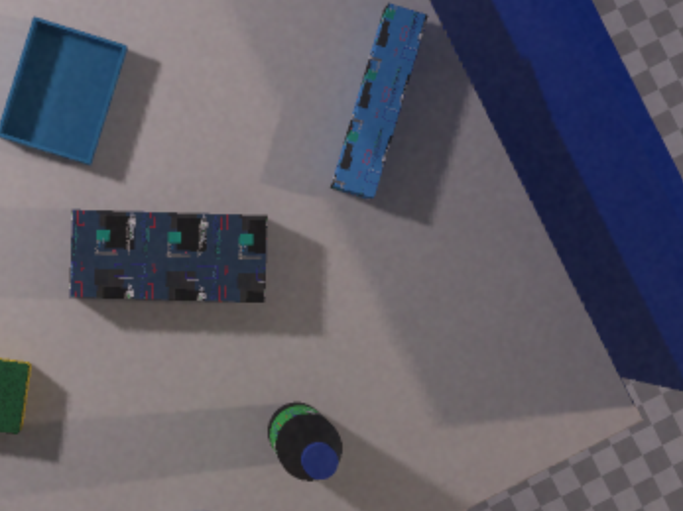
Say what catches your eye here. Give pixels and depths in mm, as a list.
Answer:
- box (168,256): 1350 mm

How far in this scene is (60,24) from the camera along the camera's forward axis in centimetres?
135.4

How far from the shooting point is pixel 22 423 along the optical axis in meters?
1.358

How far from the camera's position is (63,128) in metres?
1.375

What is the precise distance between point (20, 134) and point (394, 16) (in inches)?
15.65

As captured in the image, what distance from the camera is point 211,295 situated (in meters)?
1.354

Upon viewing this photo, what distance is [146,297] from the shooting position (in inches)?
53.02

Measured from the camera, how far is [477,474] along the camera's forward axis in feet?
4.669

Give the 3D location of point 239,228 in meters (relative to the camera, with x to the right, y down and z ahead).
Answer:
(-0.102, -0.026, 1.359)

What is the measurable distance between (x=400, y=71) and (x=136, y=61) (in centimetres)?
26.9

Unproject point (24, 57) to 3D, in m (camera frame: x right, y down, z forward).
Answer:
(-0.319, -0.200, 1.354)

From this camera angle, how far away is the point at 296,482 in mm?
1401

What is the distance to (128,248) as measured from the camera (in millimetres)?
1345

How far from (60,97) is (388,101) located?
13.15 inches
